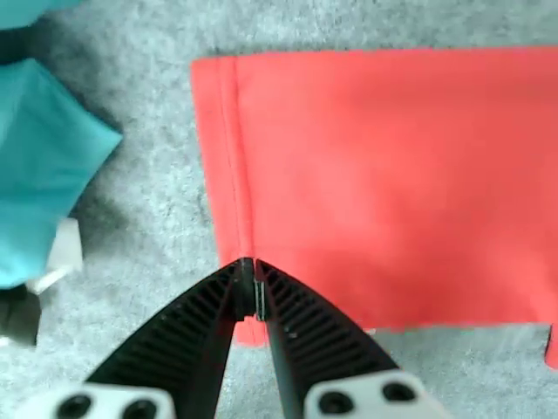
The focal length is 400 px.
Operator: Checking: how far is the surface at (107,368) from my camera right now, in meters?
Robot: 0.082 m
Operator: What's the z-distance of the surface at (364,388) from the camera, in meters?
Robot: 0.074 m
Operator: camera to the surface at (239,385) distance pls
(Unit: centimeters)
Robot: 25.2 cm
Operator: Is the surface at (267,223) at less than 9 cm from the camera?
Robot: no
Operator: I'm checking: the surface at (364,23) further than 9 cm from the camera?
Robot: yes
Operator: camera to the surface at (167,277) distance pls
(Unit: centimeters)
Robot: 21.7 cm
